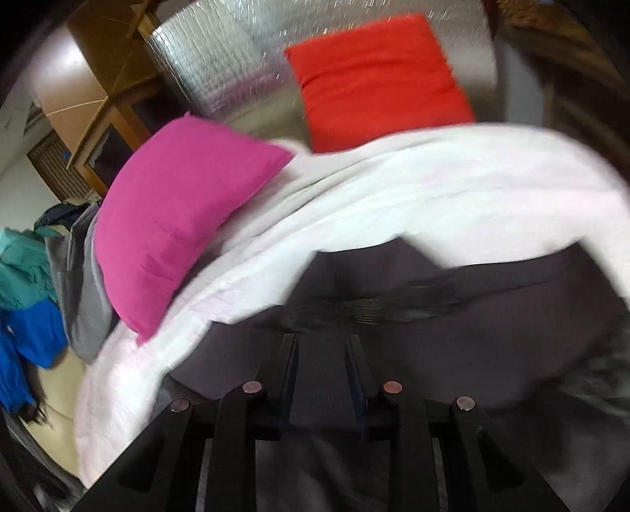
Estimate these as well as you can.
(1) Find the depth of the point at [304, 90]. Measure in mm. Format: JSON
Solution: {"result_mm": 481}
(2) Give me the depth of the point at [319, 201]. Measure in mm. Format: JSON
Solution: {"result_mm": 311}
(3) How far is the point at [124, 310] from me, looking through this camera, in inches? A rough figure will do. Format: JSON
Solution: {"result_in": 12}
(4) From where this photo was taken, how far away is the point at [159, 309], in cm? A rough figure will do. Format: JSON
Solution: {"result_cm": 30}
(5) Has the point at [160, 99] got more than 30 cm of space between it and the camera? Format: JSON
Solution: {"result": true}
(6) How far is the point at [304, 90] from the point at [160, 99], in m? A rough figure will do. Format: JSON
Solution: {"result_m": 0.51}
